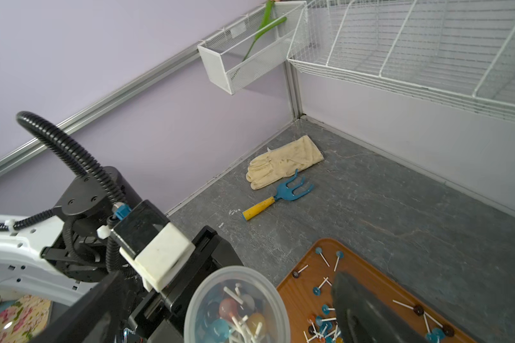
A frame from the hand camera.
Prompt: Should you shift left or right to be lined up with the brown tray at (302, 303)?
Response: right

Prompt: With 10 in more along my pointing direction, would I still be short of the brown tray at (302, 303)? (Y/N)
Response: N

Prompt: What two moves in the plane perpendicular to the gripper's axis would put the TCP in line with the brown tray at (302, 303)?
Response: right by 6.0 in, then down by 13.6 in

